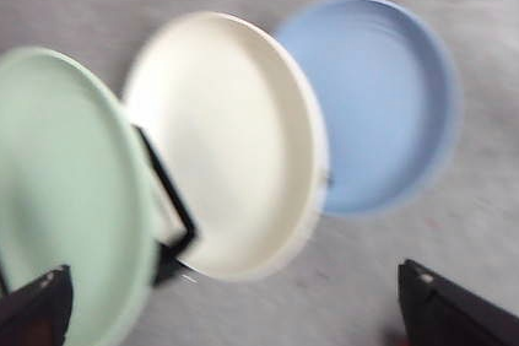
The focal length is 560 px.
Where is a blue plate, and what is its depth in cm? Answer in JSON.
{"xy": [379, 70], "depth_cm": 51.1}
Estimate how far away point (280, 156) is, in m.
0.415
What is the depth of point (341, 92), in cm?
52.7
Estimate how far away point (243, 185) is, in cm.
44.4
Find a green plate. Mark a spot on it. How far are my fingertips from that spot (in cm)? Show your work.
Where the fingertips would meet: pixel (236, 281), depth ≈ 13.3 cm
Green plate: pixel (52, 161), depth ≈ 39.2 cm
Forward = object depth - fingertip depth = 39.2 - 13.3 = 25.9 cm
Right of the fingertips ≈ -13.0 cm
Down from the fingertips ≈ -3.2 cm
Distance = √(forward² + right² + down²) = √(25.9² + (-13.0)² + (-3.2)²) = 29.2 cm
